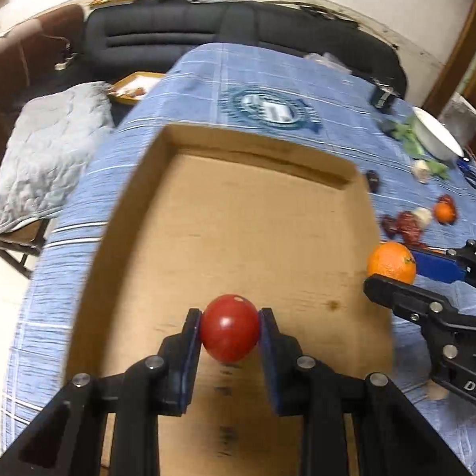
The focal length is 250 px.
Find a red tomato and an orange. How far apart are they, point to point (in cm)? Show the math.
Red tomato: pixel (229, 327), depth ≈ 10.4 cm
Orange: pixel (392, 263), depth ≈ 12.5 cm
Gap in the image plane ≈ 10.2 cm
Depth gap = 12.5 − 10.4 = 2.1 cm
Distance = √(gap in the image plane² + depth gap²) = √(10.2² + 2.1²) = 10.4 cm
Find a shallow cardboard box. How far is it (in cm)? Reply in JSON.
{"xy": [253, 233], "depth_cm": 20.1}
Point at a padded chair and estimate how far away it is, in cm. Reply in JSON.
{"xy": [48, 168], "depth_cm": 43.7}
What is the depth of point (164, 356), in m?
0.086
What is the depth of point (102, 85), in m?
0.683
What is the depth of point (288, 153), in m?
0.221
